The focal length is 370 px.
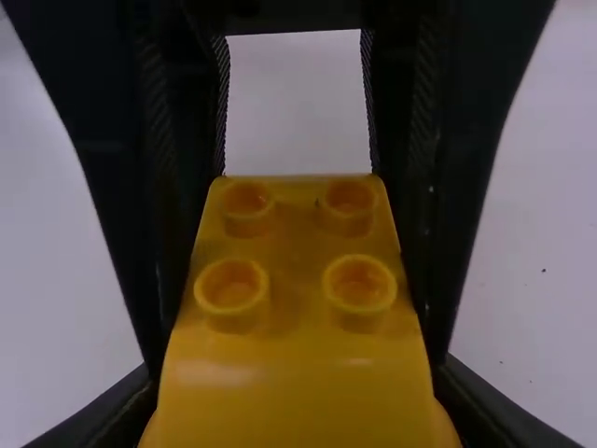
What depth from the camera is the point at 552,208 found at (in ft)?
0.479

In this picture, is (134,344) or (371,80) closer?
(371,80)

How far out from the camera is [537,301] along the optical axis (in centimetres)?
11.7

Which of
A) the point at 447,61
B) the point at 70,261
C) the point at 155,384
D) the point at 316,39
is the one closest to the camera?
the point at 447,61

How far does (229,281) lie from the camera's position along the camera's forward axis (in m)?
0.062

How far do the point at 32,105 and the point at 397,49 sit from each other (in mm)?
223

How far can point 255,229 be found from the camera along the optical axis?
0.064m

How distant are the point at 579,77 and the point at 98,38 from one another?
27.8 cm

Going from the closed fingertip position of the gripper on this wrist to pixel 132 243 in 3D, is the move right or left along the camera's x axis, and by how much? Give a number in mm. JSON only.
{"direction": "left", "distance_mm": 24}

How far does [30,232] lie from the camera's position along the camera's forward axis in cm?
14.2

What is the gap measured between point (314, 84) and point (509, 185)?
0.126 meters

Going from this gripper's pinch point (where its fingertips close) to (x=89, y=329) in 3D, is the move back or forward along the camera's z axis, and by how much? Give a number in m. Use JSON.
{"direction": "forward", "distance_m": 0.019}

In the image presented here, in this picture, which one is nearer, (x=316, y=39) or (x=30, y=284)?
(x=30, y=284)

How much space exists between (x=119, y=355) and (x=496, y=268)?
0.125 meters

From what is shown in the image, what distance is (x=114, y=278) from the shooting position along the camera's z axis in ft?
0.415

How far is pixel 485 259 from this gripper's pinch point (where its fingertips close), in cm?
7.7

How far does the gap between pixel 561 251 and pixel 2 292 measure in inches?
7.72

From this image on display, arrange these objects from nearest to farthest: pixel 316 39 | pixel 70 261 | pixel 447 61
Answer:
1. pixel 447 61
2. pixel 70 261
3. pixel 316 39

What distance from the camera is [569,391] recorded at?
98 millimetres

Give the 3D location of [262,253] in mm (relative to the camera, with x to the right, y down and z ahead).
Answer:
(-6, 4, 63)

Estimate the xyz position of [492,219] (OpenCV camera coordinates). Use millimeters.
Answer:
(76, -3, 142)

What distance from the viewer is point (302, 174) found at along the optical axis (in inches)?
6.45

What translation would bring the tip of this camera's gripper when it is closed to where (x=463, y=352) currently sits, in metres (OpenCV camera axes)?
(0.047, 0.001, 0.011)

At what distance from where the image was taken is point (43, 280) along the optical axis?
0.414 ft

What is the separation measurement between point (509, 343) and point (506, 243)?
0.136 ft

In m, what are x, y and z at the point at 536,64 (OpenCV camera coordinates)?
(0.155, -0.107, 0.237)

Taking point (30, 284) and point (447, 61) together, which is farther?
point (30, 284)
